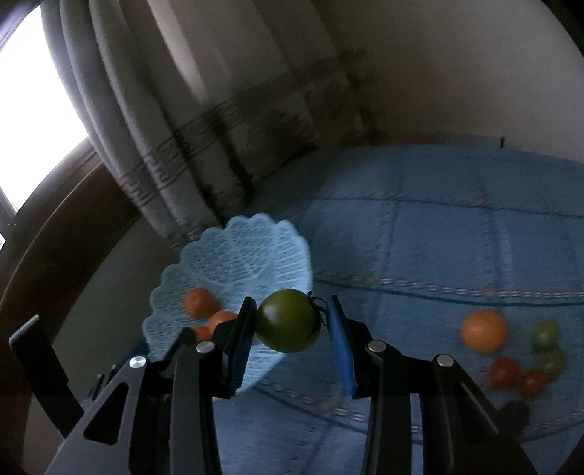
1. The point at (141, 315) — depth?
319 mm.
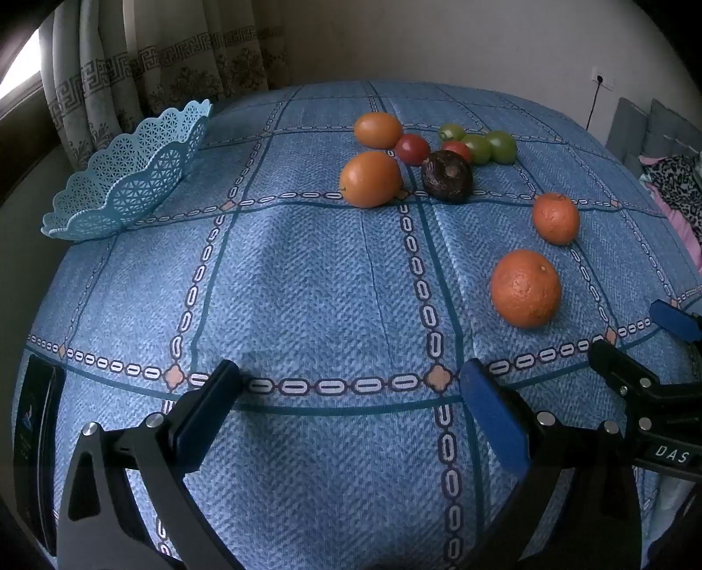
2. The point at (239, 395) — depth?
103 mm.
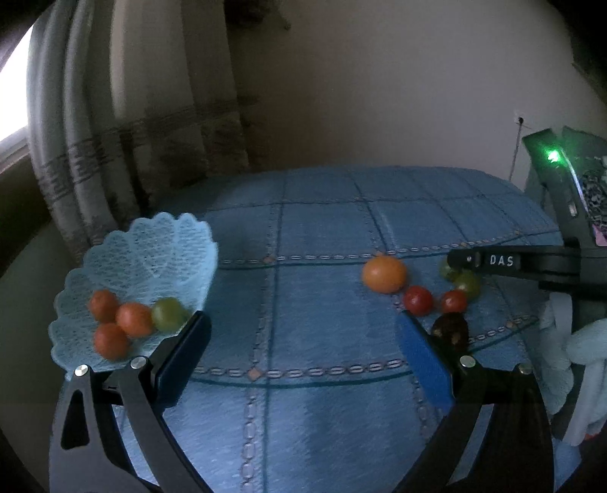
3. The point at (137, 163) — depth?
323 mm.
